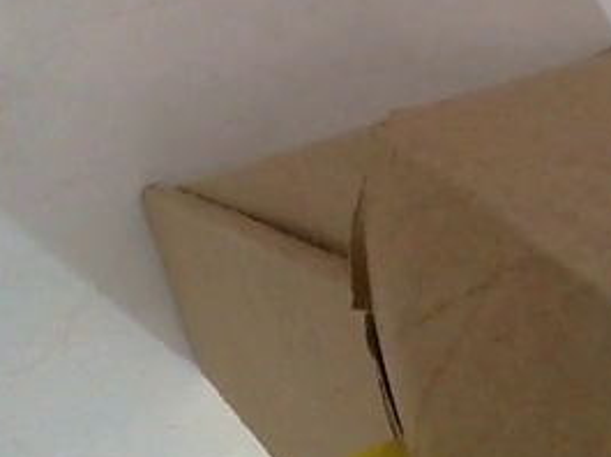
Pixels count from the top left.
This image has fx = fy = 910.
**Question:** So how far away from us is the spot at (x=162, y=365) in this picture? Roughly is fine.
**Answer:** 239mm

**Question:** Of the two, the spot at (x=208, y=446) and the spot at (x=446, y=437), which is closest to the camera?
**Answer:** the spot at (x=446, y=437)

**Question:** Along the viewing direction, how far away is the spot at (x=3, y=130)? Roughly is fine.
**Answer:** 221mm

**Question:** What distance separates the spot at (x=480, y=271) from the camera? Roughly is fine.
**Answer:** 76mm

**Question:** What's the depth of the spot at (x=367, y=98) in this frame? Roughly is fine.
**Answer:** 248mm

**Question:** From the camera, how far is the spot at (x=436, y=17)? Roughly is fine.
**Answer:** 252mm

